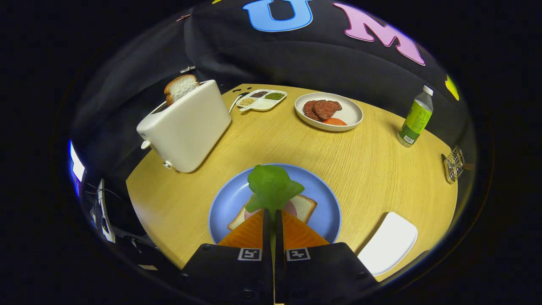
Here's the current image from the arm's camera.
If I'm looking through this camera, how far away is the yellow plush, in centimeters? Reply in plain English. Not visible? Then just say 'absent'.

absent

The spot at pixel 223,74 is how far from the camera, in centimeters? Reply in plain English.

In camera coordinates, the spot at pixel 223,74 has a depth of 67.6 cm.

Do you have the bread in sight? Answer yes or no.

Yes

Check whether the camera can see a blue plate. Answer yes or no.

Yes

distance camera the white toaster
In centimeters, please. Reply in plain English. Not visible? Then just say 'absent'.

By my estimate, the white toaster is 23.1 cm from the camera.

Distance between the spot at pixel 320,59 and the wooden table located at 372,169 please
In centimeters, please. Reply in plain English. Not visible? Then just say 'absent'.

A string stretched from the spot at pixel 320,59 to the wooden table located at 372,169 would measure 49.6 cm.

